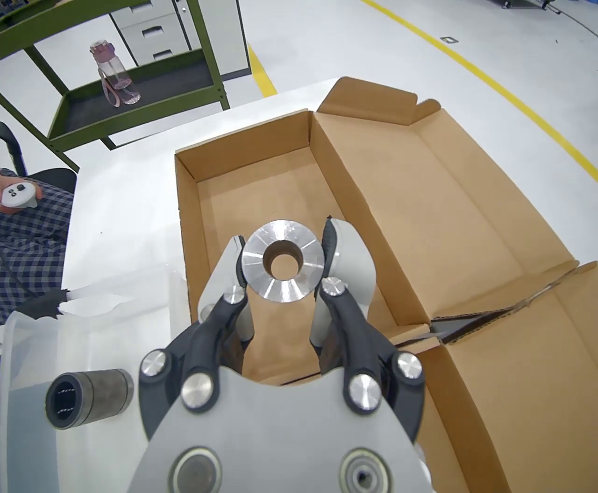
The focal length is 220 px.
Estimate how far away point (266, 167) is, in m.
0.369
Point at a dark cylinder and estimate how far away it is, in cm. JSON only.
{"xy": [89, 397], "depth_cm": 19.7}
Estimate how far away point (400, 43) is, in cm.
161.9
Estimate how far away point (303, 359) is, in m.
0.249
